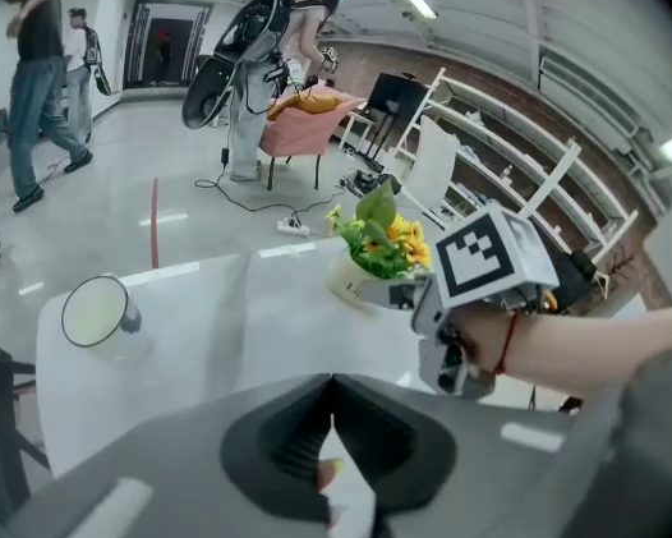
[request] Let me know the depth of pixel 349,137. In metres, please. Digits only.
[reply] 3.795
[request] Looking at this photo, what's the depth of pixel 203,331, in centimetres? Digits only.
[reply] 22.3
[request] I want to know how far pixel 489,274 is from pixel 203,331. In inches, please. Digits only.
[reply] 12.4
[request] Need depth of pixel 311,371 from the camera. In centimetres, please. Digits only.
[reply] 25.2
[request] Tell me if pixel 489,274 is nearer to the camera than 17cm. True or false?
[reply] True
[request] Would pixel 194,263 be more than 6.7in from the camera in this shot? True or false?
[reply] True
